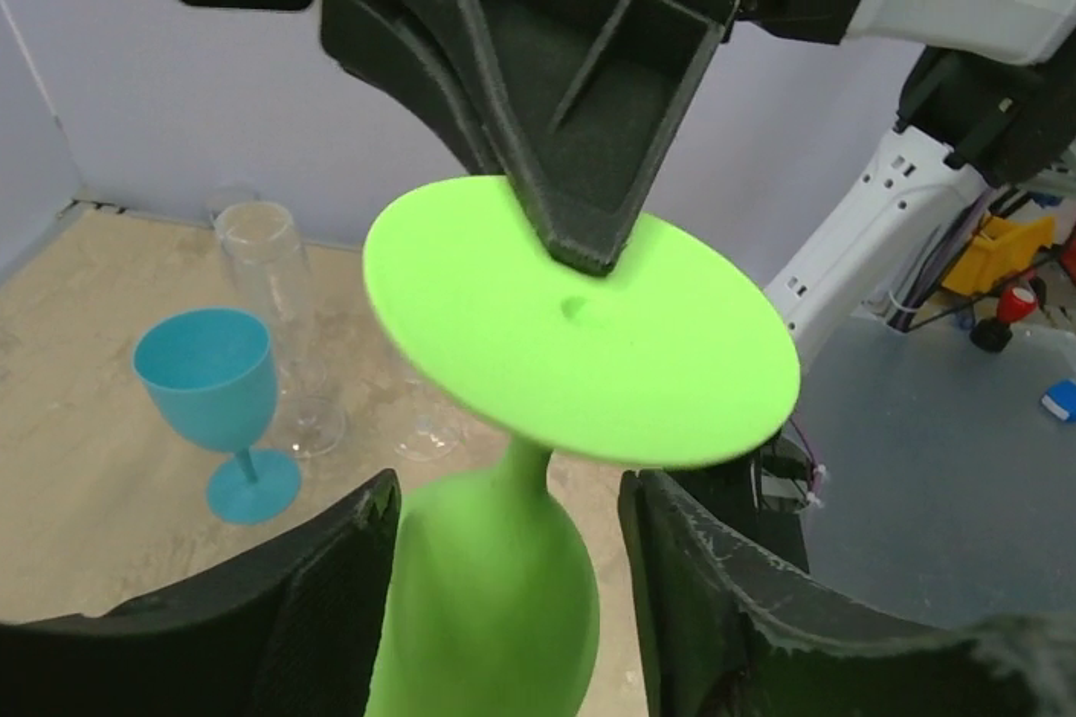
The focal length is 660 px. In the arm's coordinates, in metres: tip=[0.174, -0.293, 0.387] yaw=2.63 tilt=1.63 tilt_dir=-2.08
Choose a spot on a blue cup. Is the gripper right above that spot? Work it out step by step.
Blue cup: at (202, 357)
Where the gripper would land: (526, 483)
Error right in the image ≈ -0.230 m
Error up in the image ≈ 0.261 m
Image right, in the arm's axes = (cos(yaw), sin(yaw)) = (cos(2.63), sin(2.63)) = (-0.872, 0.490)
Image up, in the arm's axes = (-sin(yaw), cos(yaw)) = (-0.490, -0.872)
Move = error right · image right + error up · image up = -0.230 · (-0.872, 0.490) + 0.261 · (-0.490, -0.872) = (0.073, -0.340) m
Goal = tip + move = (0.174, -0.293) + (0.073, -0.340) = (0.247, -0.633) m
Length of the move = √(0.073² + (-0.340)²) = 0.348 m
Lined up (within 0.02 m)? 0.348 ≥ 0.02, so no
